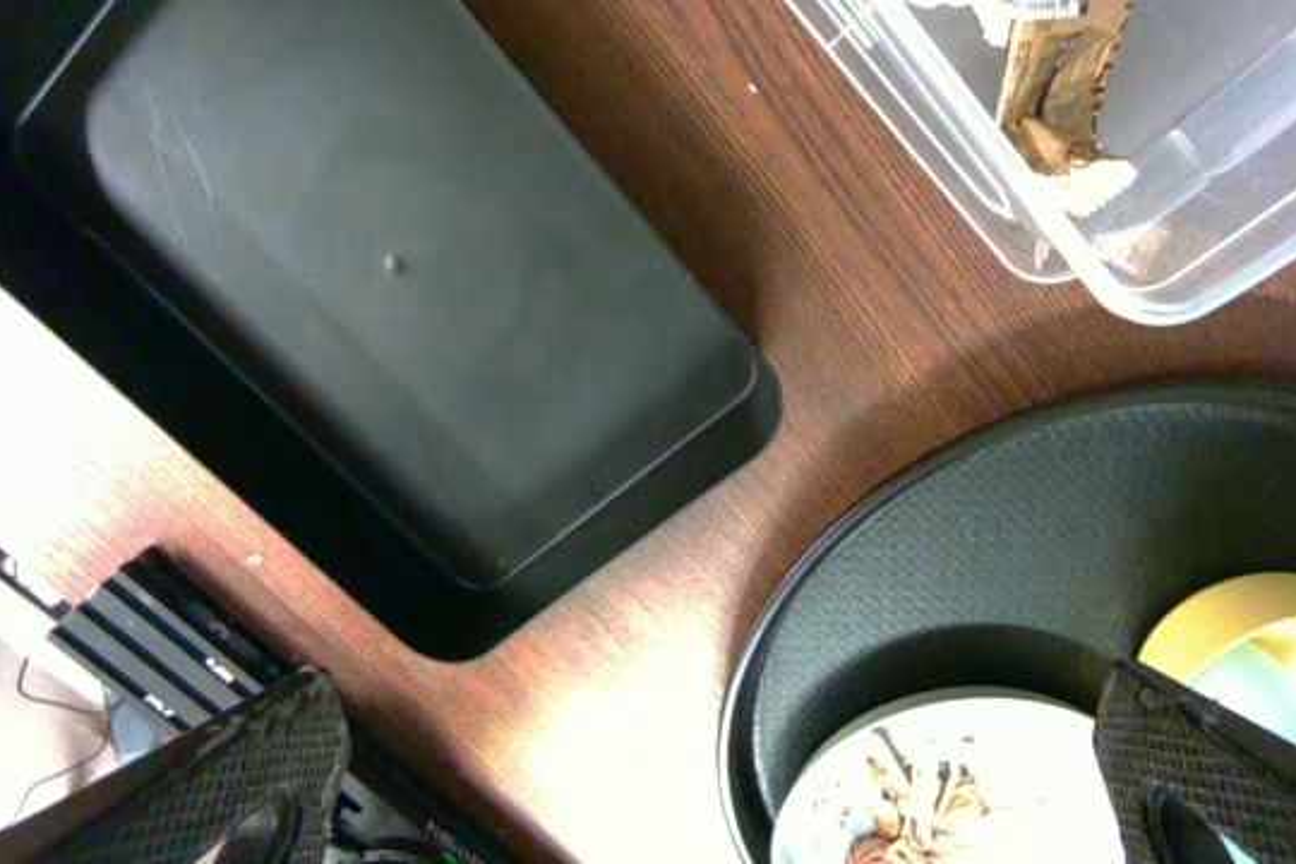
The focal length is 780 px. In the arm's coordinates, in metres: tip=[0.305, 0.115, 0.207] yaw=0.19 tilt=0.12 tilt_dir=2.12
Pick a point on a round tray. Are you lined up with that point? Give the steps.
Round tray: at (999, 574)
Where the gripper would land: (749, 328)
Gap right in the picture ≈ 0.108 m
Gap up in the picture ≈ -0.103 m
Picture right, in the arm's axes = (cos(yaw), sin(yaw)) = (cos(0.19), sin(0.19)) = (0.982, 0.189)
Picture up, in the arm's axes = (-sin(yaw), cos(yaw)) = (-0.189, 0.982)
Move = gap right * picture right + gap up * picture up = 0.108 * (0.982, 0.189) + (-0.103) * (-0.189, 0.982) = (0.126, -0.081) m
Target = tip + move = (0.305, 0.115) + (0.126, -0.081) = (0.431, 0.034) m
Distance to move = sqrt(0.126^2 + (-0.081)^2) = 0.150 m
Lined up (within 0.02 m)? 0.150 >= 0.02, so no
